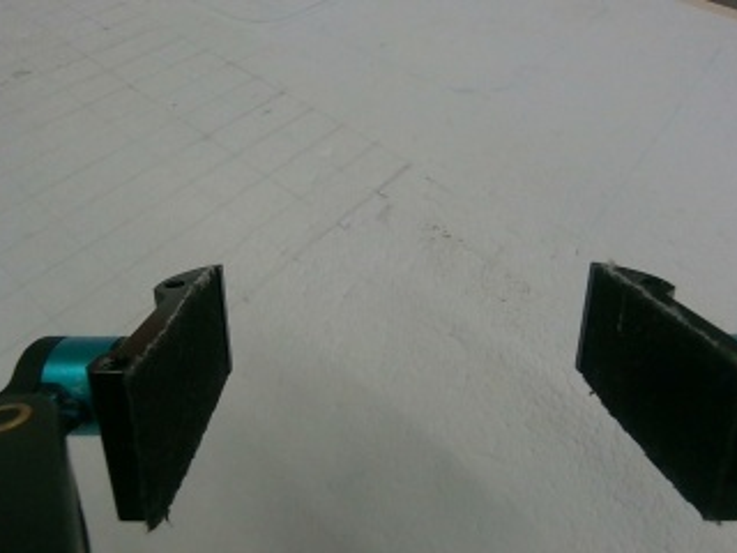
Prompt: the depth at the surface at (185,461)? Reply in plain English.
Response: 79mm, roughly.

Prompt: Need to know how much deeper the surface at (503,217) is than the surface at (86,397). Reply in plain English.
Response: It's 132mm farther away.

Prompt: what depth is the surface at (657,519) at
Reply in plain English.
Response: That's 136mm.

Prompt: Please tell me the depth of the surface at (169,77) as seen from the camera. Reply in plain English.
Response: The depth is 248mm.

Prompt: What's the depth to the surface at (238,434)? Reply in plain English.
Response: Somewhere near 142mm.

